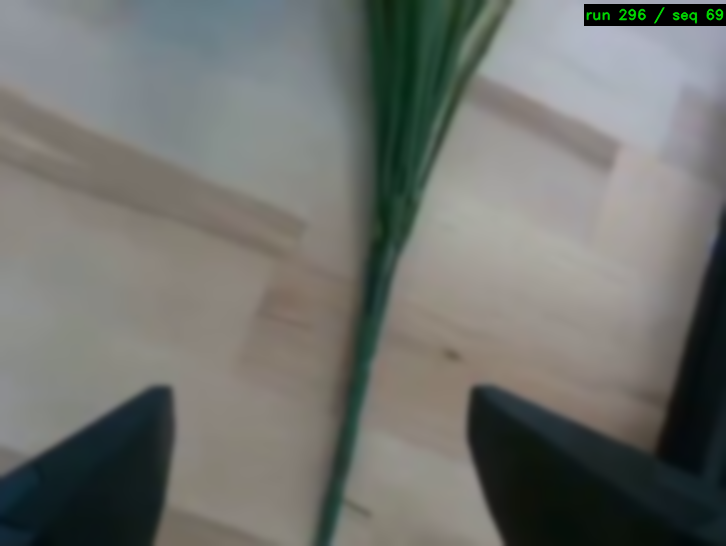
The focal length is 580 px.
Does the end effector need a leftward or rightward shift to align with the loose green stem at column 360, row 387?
right
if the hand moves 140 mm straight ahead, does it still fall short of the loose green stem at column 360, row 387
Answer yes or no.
No
